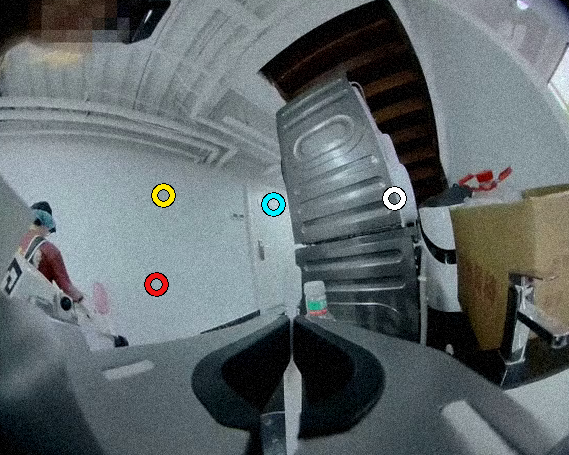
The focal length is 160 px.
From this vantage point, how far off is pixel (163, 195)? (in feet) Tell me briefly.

Depth: 5 ft.

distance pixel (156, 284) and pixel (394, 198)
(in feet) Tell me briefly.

I'd say 7 ft.

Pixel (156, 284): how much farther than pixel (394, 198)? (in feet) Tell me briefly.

3 ft.

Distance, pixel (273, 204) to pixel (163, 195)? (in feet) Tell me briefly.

~6 ft

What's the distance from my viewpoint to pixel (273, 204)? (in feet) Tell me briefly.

9 ft or so.

